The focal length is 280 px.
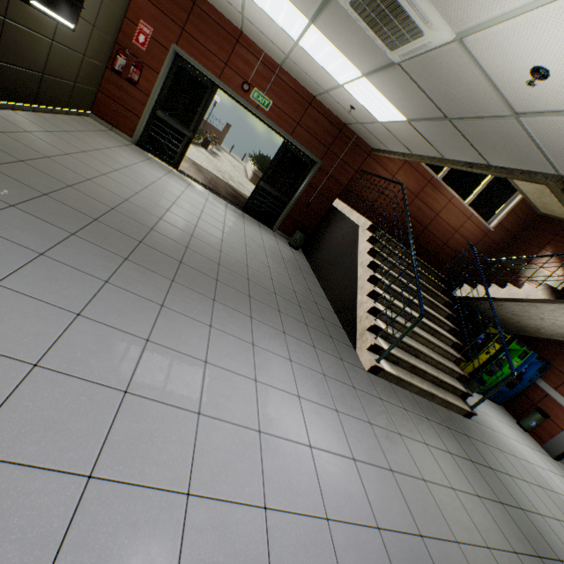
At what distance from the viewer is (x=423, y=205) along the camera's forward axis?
8461mm

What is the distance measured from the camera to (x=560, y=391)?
6797mm

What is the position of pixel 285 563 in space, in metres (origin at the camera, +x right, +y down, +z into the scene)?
(0.02, 1.54, 1.54)

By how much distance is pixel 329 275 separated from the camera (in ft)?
21.6

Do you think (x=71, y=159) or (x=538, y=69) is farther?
(x=71, y=159)

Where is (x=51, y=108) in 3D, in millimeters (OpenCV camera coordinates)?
(-4057, -3049, 4965)

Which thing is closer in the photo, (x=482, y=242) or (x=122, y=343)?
(x=122, y=343)

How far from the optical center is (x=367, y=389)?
377 centimetres

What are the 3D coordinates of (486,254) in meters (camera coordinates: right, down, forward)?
(6.99, -0.95, 9.62)

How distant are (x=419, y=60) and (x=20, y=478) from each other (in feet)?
14.6

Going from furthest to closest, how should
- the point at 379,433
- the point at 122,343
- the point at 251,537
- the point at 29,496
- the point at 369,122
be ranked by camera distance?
the point at 369,122 > the point at 379,433 > the point at 122,343 > the point at 251,537 > the point at 29,496

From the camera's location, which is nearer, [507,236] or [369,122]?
[369,122]

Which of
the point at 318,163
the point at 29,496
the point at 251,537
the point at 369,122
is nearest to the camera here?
the point at 29,496

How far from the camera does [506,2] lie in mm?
1854

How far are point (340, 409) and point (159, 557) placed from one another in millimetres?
2116

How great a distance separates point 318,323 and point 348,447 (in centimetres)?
214

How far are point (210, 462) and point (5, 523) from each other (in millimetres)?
921

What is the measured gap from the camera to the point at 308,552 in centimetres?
166

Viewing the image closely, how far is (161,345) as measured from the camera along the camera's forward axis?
88.8 inches

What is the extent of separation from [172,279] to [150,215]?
153 cm

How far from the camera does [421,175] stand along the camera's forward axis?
8.02 meters

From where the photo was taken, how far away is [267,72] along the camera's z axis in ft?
21.0

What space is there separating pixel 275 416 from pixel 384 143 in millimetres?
6293
